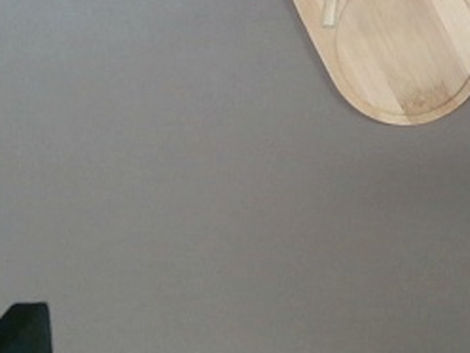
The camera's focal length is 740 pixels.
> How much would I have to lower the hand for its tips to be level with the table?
about 45.9 cm
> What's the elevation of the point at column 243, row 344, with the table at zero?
about 0.0 cm
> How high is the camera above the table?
about 61.8 cm
